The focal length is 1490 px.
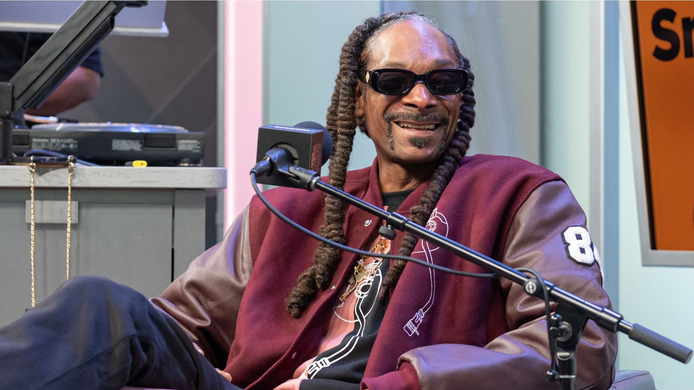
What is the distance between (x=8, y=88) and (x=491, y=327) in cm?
174

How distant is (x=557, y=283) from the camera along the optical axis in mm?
2908

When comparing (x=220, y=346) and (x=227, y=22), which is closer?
(x=220, y=346)

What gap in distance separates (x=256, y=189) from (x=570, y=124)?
3.96 meters

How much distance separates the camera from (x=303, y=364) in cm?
338

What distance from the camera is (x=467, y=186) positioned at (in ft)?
11.3

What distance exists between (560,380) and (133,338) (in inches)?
30.7

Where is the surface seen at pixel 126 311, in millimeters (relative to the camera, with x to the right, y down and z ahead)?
(-383, 203, 2582)

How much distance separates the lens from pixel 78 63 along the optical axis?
14.5 feet

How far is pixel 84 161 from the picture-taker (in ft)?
14.2

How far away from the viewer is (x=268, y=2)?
18.3ft

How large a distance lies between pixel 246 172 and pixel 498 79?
1308 mm

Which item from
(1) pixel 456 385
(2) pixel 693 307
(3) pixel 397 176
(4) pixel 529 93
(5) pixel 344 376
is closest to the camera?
(1) pixel 456 385

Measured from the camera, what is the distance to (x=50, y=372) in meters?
2.35

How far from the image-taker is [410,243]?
3420mm

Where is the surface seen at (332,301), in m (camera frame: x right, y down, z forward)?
(-0.03, 0.25, 3.50)

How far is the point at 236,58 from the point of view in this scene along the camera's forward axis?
231 inches

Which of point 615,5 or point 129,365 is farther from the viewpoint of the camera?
point 615,5

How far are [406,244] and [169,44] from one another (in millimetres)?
4884

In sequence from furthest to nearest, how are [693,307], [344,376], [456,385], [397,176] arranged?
1. [693,307]
2. [397,176]
3. [344,376]
4. [456,385]

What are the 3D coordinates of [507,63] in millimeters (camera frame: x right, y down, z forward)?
(702, -577, 6528)

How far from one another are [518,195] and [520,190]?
0.05 feet
